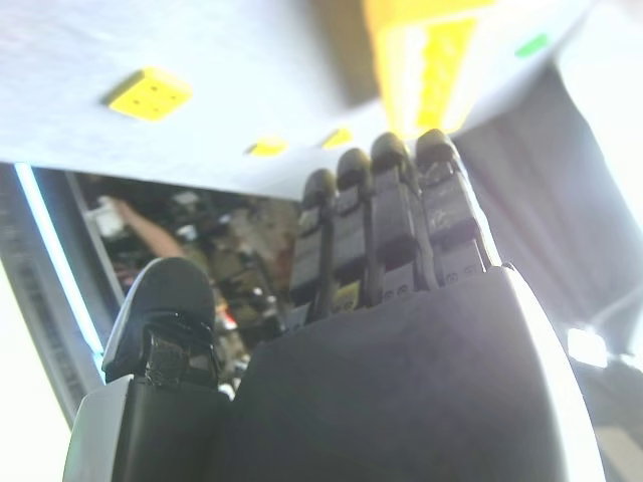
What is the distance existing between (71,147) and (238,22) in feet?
0.521

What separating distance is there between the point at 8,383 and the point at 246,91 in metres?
0.359

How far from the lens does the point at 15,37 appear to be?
6.30 inches

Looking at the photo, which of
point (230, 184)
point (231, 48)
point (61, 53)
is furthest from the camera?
point (230, 184)

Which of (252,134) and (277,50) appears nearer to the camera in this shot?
(277,50)

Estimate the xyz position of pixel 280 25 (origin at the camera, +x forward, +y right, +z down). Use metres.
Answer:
(0.234, -0.045, -0.165)

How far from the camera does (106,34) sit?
18.2cm

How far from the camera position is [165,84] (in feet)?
0.750

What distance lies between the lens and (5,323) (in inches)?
12.71

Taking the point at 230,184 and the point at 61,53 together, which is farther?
the point at 230,184

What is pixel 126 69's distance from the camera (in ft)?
0.689

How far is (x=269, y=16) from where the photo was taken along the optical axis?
222 mm

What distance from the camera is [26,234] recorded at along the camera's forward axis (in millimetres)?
366

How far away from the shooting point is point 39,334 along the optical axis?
341 mm

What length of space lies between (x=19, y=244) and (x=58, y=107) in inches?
9.49

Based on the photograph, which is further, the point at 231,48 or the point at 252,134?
the point at 252,134

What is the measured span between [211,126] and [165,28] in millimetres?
114

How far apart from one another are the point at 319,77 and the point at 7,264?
0.382 meters

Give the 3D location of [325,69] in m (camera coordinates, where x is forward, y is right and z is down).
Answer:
(0.306, -0.017, -0.173)

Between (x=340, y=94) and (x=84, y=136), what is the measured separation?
238 mm

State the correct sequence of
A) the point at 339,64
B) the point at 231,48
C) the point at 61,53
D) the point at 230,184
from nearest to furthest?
the point at 61,53 → the point at 231,48 → the point at 339,64 → the point at 230,184

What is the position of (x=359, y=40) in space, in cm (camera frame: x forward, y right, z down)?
(29.1, 1.4, -19.1)

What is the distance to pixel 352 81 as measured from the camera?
347 mm
